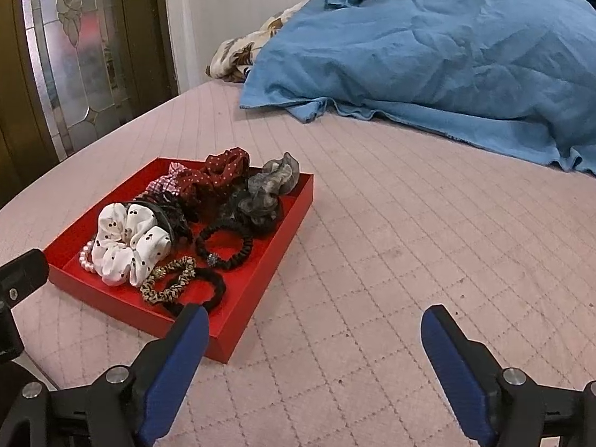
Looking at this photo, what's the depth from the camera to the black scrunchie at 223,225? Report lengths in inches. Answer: 12.5 in
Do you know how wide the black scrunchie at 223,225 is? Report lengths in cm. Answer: 5.1 cm
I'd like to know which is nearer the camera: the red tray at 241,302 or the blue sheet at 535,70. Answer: the red tray
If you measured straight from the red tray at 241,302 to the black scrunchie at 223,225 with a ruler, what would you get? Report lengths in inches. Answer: 4.3 in
